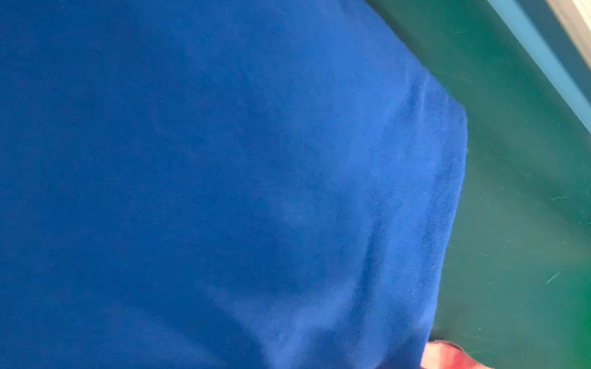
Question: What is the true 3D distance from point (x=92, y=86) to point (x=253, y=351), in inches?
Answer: 2.9 inches

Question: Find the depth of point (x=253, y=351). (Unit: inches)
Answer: 3.9 inches

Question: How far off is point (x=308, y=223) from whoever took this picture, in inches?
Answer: 4.1 inches

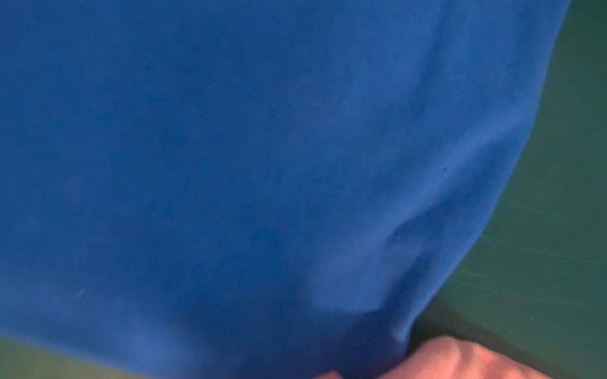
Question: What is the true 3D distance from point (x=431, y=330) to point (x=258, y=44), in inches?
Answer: 5.9 inches

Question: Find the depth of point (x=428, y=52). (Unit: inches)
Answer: 4.9 inches

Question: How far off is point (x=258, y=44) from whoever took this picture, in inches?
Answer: 4.3 inches

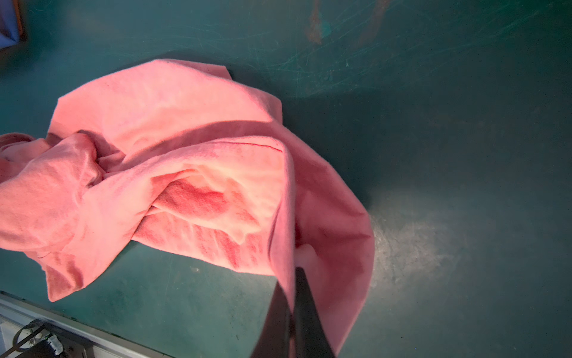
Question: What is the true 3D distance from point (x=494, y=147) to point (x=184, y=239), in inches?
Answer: 10.2 inches

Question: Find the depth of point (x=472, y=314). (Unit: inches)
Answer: 5.5 inches

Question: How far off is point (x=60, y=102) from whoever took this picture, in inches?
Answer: 9.1 inches

